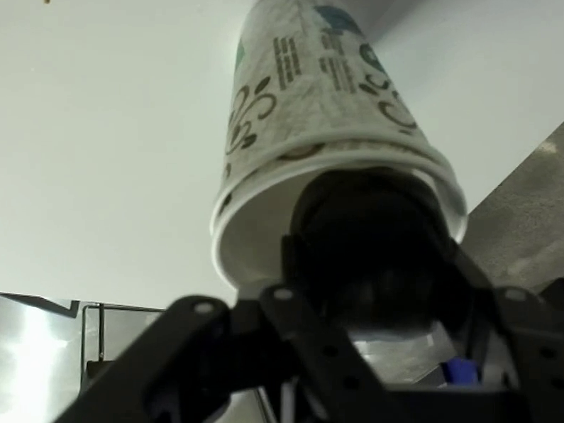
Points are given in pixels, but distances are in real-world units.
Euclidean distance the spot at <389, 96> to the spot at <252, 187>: 59 millimetres
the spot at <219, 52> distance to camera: 256 millimetres
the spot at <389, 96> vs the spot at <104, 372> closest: the spot at <104, 372>
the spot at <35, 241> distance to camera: 352 millimetres
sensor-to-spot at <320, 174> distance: 169 millimetres
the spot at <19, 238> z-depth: 348 millimetres
